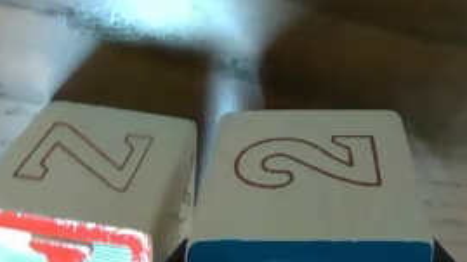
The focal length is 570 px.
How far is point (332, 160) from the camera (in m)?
0.082
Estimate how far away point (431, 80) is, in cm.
10.2
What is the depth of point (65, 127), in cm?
10.1
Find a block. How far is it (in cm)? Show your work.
Position in the image: (309, 242)
Endpoints: (188, 247), (433, 249)
Size in the image = √((433 − 188)² + (249 − 247)²) = 245 px
True size ≈ 3.0 cm
Depth = focal length × true size / size in the image = 570 × 3.0 / 245 = 7.0 cm
